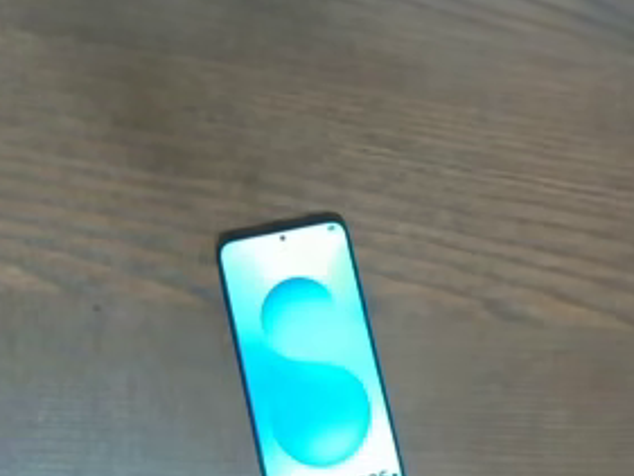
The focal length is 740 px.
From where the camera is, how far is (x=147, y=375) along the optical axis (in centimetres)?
38.8

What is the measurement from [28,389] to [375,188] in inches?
8.57

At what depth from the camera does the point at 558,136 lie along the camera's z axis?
0.471m

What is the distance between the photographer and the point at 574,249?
0.459 meters

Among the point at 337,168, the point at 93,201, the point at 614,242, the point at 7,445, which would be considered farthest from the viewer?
the point at 614,242

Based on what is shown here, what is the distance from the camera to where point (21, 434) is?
0.369m

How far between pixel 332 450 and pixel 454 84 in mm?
233

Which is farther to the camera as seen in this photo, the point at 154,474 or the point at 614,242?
the point at 614,242

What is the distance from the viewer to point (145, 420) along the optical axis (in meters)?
0.384

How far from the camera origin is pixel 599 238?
0.465 metres

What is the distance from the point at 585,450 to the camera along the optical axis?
43.8 centimetres

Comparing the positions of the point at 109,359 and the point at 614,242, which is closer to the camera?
the point at 109,359

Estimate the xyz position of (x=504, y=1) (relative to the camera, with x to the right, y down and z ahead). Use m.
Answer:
(0.125, -0.158, 0.479)

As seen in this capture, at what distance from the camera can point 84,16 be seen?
0.412m

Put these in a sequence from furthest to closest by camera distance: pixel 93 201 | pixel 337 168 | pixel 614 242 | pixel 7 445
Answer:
pixel 614 242 > pixel 337 168 > pixel 93 201 > pixel 7 445

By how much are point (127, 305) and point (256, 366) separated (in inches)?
2.96

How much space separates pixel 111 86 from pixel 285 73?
0.100 m

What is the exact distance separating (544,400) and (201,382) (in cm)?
20.3

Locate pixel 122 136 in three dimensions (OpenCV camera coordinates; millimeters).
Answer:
(-107, -56, 406)

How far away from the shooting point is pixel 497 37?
0.473m

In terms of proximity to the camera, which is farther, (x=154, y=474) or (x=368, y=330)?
(x=368, y=330)

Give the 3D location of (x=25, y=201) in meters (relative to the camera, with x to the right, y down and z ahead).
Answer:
(-0.153, -0.019, 0.388)

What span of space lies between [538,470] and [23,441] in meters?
0.283
